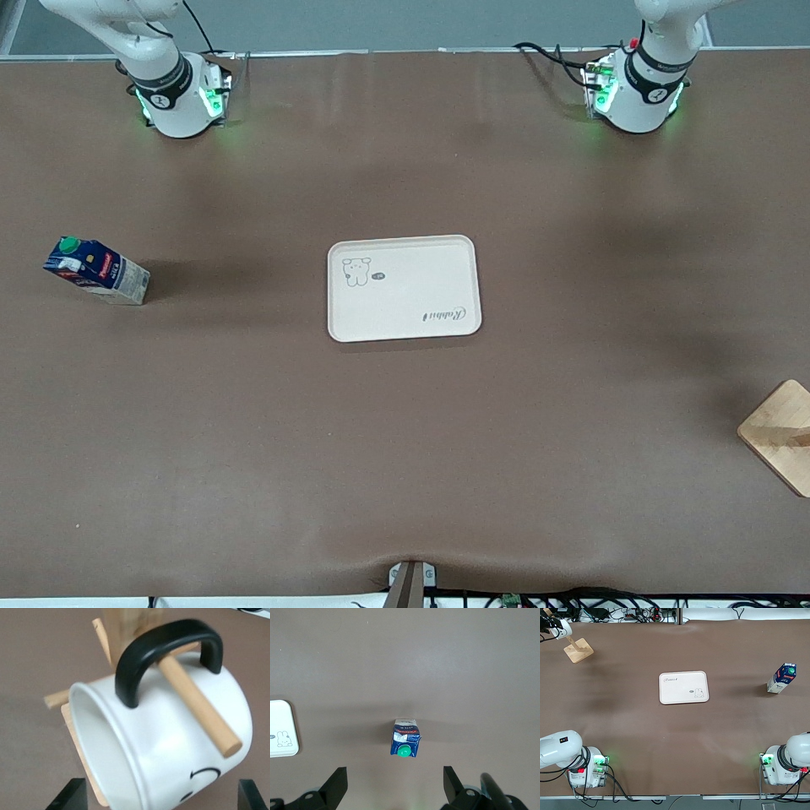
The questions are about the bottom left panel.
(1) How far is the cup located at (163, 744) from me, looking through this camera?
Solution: Estimated at 15.1 centimetres.
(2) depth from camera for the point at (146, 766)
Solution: 14.7 centimetres.
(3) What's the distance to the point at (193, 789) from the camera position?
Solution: It's about 17.1 centimetres away.
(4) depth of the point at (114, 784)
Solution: It's about 21.6 centimetres away.
